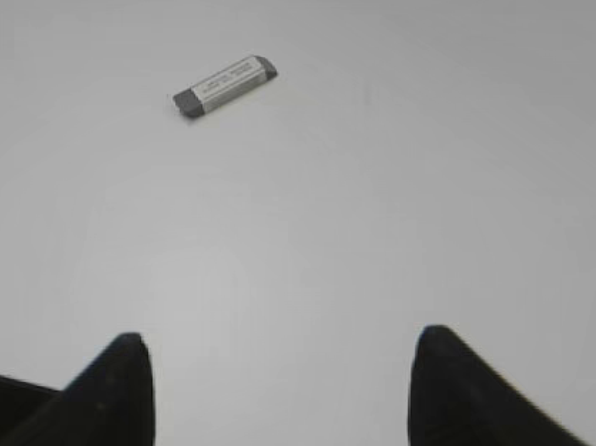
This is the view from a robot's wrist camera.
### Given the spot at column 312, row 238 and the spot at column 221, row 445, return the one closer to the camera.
The spot at column 221, row 445, I think.

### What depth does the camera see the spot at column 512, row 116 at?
It's about 0.404 m away.

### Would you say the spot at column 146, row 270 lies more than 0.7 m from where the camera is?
No.

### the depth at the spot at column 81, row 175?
0.395 m, roughly.

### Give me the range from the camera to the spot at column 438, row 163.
Roughly 0.391 m.

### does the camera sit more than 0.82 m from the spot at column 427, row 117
No.

